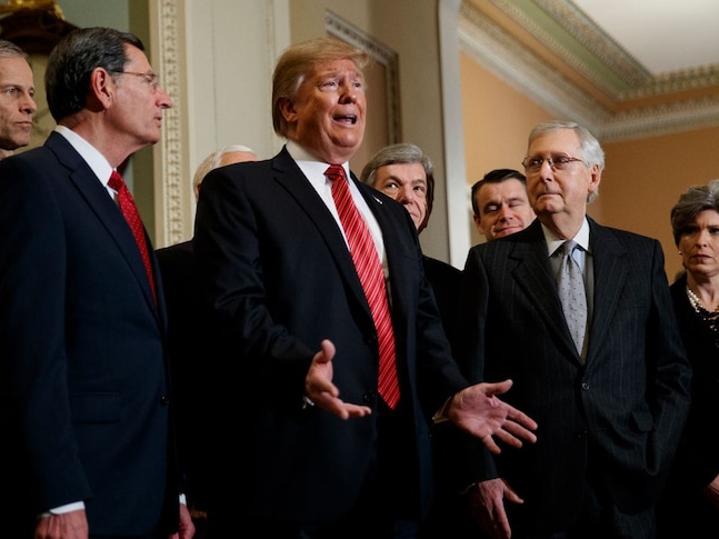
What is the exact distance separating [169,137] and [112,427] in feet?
7.73

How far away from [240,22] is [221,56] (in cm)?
24

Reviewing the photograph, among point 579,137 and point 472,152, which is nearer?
point 579,137

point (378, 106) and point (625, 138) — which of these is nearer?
point (378, 106)

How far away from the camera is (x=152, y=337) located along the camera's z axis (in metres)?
1.85

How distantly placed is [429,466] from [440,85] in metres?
3.91

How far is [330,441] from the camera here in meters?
1.89

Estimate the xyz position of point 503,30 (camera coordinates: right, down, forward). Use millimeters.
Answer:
(1204, -1994, 8924)

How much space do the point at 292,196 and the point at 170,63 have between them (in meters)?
2.14

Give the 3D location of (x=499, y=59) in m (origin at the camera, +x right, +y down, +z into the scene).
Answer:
(1.19, -1.79, 9.11)

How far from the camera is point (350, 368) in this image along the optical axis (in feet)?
6.37

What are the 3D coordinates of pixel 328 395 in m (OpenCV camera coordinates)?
(-0.05, 0.20, 1.70)

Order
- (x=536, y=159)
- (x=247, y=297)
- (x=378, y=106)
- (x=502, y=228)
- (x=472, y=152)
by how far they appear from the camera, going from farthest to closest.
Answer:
(x=472, y=152) → (x=378, y=106) → (x=502, y=228) → (x=536, y=159) → (x=247, y=297)

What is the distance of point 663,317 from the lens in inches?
106

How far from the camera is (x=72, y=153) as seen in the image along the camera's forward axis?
74.6 inches

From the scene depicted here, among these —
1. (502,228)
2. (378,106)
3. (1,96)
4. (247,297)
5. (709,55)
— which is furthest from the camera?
(709,55)

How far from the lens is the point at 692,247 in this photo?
3.18m

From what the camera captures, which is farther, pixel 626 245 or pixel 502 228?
pixel 502 228

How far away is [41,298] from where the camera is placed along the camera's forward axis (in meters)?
1.66

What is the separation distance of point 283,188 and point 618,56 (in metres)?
8.88

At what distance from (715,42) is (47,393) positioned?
956 cm

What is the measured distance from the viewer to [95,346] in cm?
175

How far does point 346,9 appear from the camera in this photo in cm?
522
